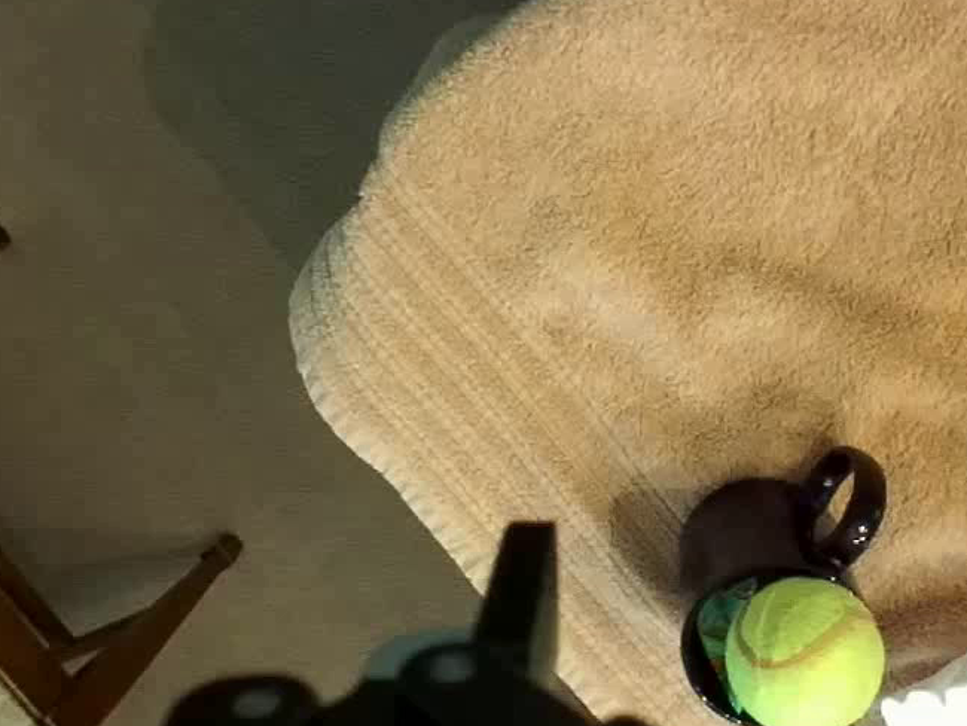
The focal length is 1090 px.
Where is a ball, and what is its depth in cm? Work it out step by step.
Position in the image: (807, 643)
Endpoints: (726, 657), (884, 657)
Apparent span = 884 − 726 = 158 px
Real span ≈ 6.1 cm
Distance = focal length × real span ÷ apparent span = 1090 × 6.1 ÷ 158 = 42.1 cm
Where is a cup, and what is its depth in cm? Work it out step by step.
Position in the image: (755, 543)
Endpoints: (687, 680), (841, 446)
Apparent span = √((841 − 687)² + (680 − 446)²) = 280 px
Real span ≈ 12.9 cm
Distance = focal length × real span ÷ apparent span = 1090 × 12.9 ÷ 280 = 50.2 cm
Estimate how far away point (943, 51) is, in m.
0.461
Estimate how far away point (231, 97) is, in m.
1.213
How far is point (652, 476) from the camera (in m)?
0.532
